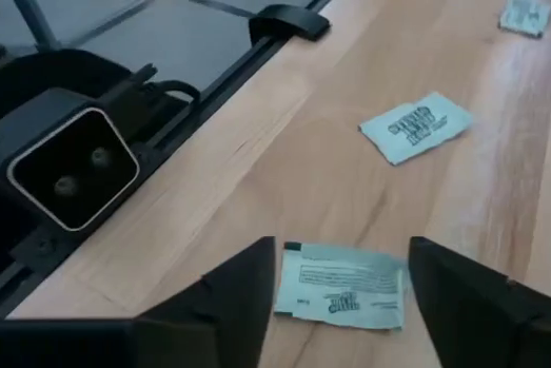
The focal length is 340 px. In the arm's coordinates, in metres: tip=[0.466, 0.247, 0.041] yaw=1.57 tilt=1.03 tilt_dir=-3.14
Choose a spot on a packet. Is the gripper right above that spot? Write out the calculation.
Packet: pixel (340, 285)
Where the gripper would land: (334, 295)
Offset right in the image ≈ 0.003 m
Offset up in the image ≈ 0.004 m
Image right, in the arm's axes = (cos(yaw), sin(yaw)) = (cos(1.57), sin(1.57)) = (0.001, 1.000)
Image up, in the arm's axes = (-sin(yaw), cos(yaw)) = (-1.000, 0.001)
Move = offset right × image right + offset up × image up = 0.003 × (0.001, 1.000) + 0.004 × (-1.000, 0.001) = (-0.004, 0.003) m
Target = tip + move = (0.466, 0.247) + (-0.004, 0.003) = (0.462, 0.250) m
Length of the move = √((-0.004)² + 0.003²) = 0.005 m
Lined up (within 0.02 m)? 0.005 < 0.02, so yes
